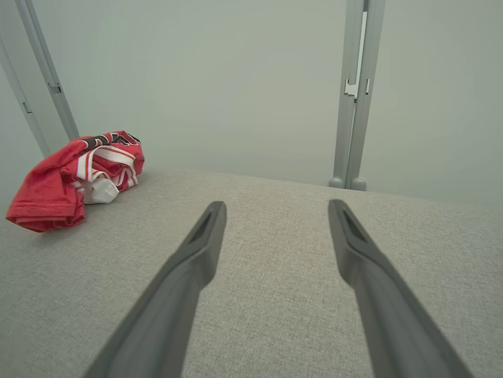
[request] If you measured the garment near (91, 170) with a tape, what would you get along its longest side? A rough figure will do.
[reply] Around 8 inches.
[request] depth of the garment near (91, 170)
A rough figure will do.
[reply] Around 13 inches.
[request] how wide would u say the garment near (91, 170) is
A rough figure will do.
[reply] Around 3 inches.
